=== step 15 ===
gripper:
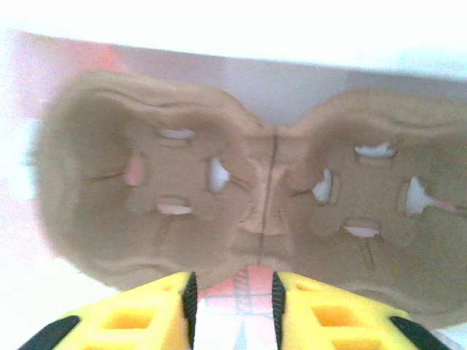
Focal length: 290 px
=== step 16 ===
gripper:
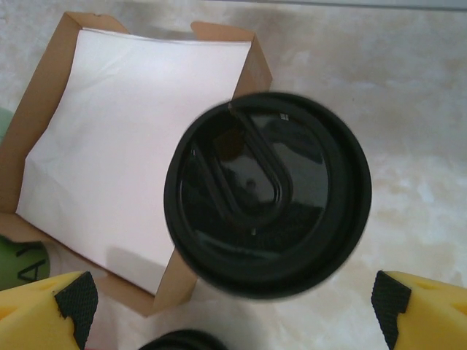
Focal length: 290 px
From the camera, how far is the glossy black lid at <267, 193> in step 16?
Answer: 10.8 centimetres
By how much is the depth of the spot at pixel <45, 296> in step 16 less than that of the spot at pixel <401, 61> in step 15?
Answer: 7.9 centimetres
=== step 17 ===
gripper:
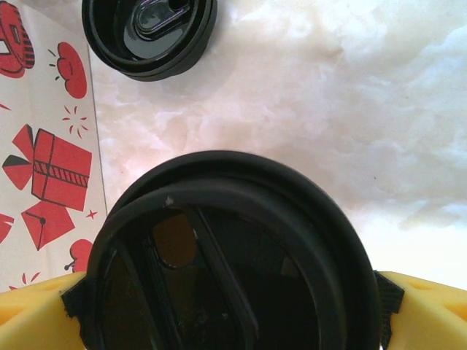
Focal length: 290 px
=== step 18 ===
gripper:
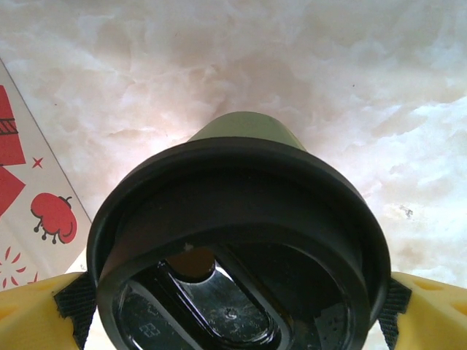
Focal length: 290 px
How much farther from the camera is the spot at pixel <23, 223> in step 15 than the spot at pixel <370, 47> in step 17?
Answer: 4.8 centimetres
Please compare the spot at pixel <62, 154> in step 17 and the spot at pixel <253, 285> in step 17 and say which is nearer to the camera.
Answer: the spot at pixel <253, 285> in step 17
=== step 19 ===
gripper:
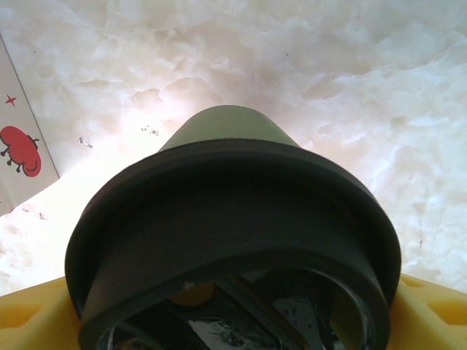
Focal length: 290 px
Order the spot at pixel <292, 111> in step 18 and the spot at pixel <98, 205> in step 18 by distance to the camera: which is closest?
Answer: the spot at pixel <292, 111> in step 18
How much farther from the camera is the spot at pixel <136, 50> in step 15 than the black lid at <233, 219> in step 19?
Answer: 11.3 centimetres
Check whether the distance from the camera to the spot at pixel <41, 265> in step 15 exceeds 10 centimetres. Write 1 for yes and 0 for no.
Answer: 1
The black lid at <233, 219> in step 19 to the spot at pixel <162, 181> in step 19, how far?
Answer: 1.9 centimetres
